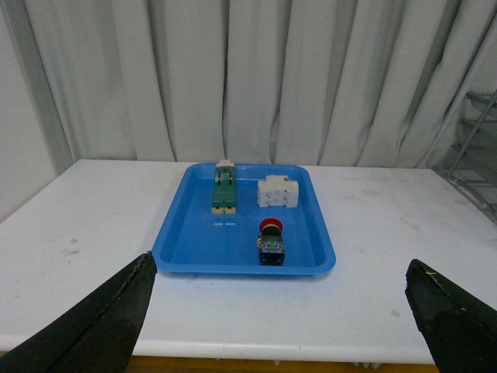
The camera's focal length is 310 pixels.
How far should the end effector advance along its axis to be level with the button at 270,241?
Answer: 28.8 cm
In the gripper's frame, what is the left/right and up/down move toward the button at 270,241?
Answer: right 2.5 cm, then down 22.8 cm
